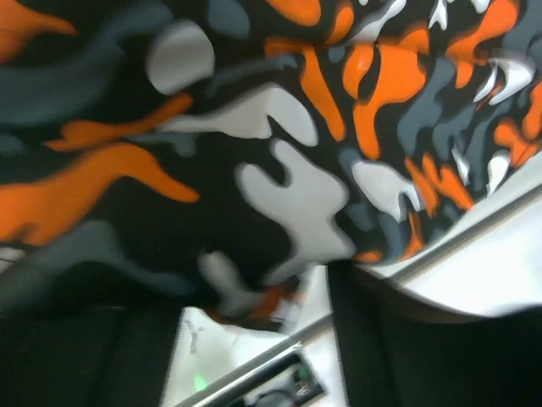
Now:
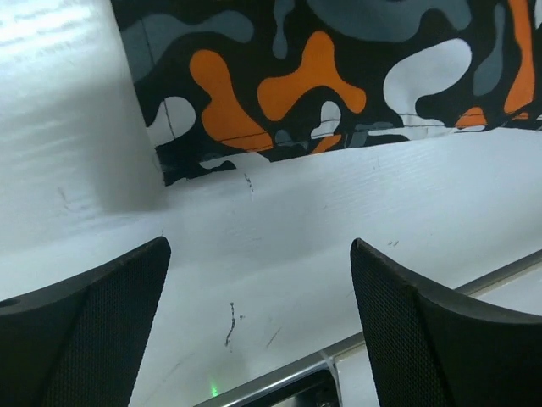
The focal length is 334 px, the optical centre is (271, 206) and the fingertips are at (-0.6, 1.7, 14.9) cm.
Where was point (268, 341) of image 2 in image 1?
[232, 343]
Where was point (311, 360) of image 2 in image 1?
[279, 348]
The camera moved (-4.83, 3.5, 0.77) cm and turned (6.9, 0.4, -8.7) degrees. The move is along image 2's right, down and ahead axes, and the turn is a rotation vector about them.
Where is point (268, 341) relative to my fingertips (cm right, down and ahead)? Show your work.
Same point in image 1: (232, 343)
Lens distortion: small
With the camera's turn undone = (232, 343) rotated by (-6.9, -0.4, 8.7) degrees = (203, 384)
Shift in x = 203 - 268 = -65 px
Pixels from centre = 203 - 271 = -68 px
Depth = (focal length × move right - pixels from centre × move ahead) / shift = (334 × (-4.83) - (-68) × 0.77) / (-65) = (-1613.22 - (-52.36)) / (-65) = -1560.86 / (-65) = 24.0 cm
Right of the camera = (x - centre x) × depth / focal length = (268 - 271) × 24.0 / 334 = -0.2 cm
Down from the camera = (y - centre y) × depth / focal length = (341 - 206) × 24.0 / 334 = 9.7 cm
Offset = (right, down, depth) - fingertips = (-0.2, 9.7, 24.0) - (-0.6, 1.7, 14.9) = (0.4, 8.0, 9.1) cm
Is that point where the fingertips would close? no
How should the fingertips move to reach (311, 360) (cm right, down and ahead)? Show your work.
Same point in image 1: (279, 348)
Lens distortion: small
With the camera's turn undone = (279, 348) rotated by (-6.9, -0.4, 8.7) degrees = (251, 398)
Shift in x = 251 - 311 = -60 px
Pixels from centre = 251 - 271 = -20 px
Depth = (focal length × move right - pixels from centre × move ahead) / shift = (334 × (-4.83) - (-20) × 0.77) / (-60) = (-1613.22 - (-15.4)) / (-60) = -1597.82 / (-60) = 26.6 cm
Right of the camera = (x - centre x) × depth / focal length = (311 - 271) × 26.6 / 334 = 3.2 cm
Down from the camera = (y - centre y) × depth / focal length = (360 - 206) × 26.6 / 334 = 12.3 cm
Offset = (right, down, depth) - fingertips = (3.2, 12.3, 26.6) - (-0.6, 1.7, 14.9) = (3.8, 10.6, 11.7) cm
Is that point where the fingertips would close? no
